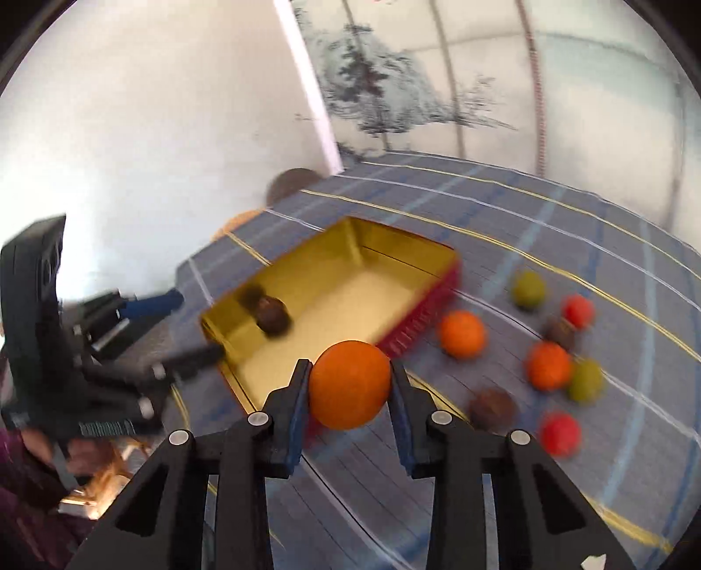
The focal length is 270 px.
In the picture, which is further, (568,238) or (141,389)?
(568,238)

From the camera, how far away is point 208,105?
1.148m

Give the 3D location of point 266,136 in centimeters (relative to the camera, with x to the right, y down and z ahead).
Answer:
(-54.3, -106.3, 148.5)

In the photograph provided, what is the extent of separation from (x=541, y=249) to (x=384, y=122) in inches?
53.01

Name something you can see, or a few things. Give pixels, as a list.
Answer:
- purple sleeve [18, 465]

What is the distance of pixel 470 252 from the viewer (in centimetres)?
31.1

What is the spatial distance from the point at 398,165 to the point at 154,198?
1447 mm

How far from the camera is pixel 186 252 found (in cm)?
151.2

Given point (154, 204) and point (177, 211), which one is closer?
point (154, 204)

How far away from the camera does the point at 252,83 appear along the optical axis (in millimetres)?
1228

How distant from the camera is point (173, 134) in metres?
1.113

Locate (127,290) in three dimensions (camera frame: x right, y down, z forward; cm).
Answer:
(-144.9, -5.2, 132.5)

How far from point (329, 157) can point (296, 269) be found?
1785 mm

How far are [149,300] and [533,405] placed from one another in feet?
1.053

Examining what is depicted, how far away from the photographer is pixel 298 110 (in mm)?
1512

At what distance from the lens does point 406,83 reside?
0.991 m

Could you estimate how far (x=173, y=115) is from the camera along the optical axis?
104.8 cm
